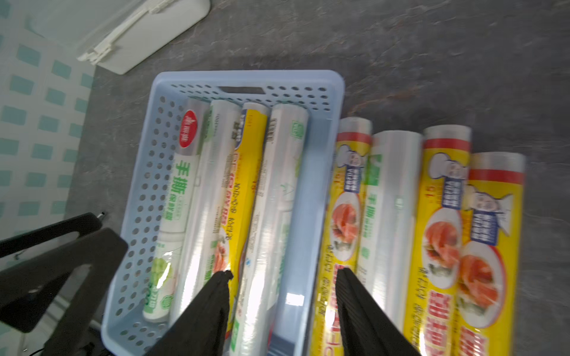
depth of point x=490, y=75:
22 centimetres
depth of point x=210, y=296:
8 centimetres
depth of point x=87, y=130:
46 centimetres
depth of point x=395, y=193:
20 centimetres
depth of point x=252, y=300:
23 centimetres
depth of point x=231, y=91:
27 centimetres
